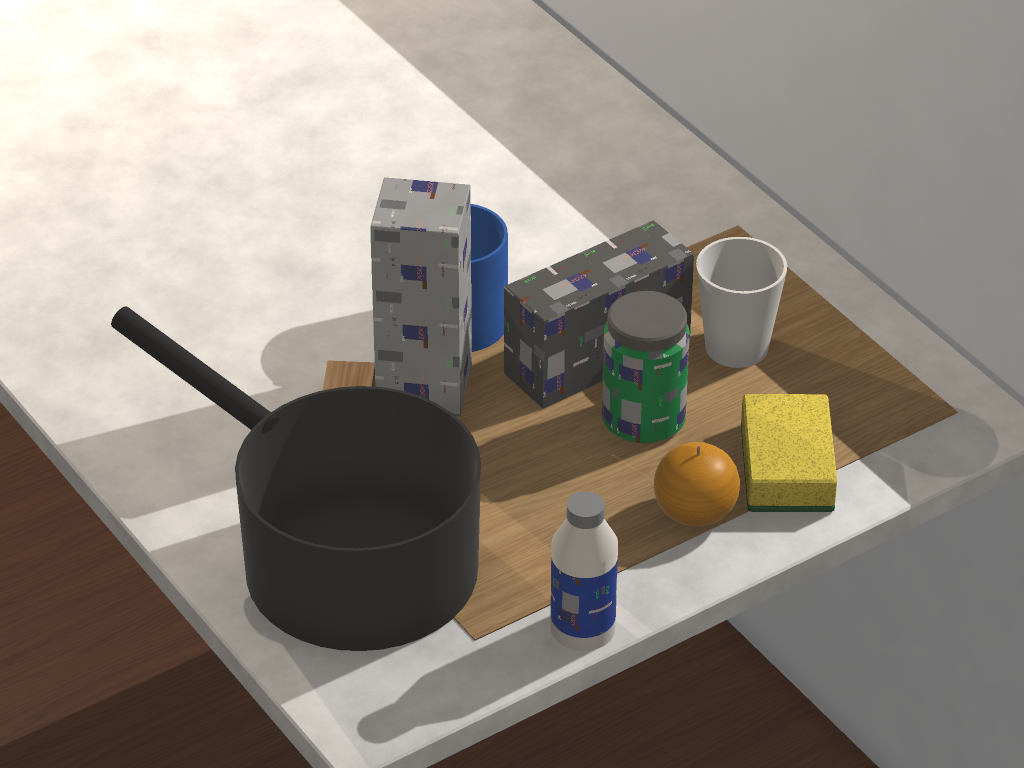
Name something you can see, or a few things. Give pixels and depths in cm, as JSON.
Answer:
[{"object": "jar", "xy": [645, 367], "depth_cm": 281.4}, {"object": "box", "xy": [422, 289], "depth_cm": 281.6}]

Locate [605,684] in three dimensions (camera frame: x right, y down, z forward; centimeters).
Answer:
(10.6, 34.2, 375.9)

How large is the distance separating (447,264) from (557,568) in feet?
1.00

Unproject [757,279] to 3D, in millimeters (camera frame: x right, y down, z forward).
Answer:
(220, -94, 2961)

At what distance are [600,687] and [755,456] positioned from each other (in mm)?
991

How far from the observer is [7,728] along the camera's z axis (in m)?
3.71

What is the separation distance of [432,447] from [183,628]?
1.12m

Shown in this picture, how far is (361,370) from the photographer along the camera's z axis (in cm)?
291.8

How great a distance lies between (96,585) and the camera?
3.88 metres

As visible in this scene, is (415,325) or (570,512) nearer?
(570,512)

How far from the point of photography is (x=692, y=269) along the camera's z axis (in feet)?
9.61

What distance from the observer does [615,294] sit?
2.88 meters

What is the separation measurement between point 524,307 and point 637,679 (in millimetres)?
994

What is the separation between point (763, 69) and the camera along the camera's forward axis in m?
3.33

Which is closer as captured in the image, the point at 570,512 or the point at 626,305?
the point at 570,512

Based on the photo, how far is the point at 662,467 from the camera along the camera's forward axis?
2774 millimetres

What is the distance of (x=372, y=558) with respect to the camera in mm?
2615

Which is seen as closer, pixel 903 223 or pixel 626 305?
pixel 626 305
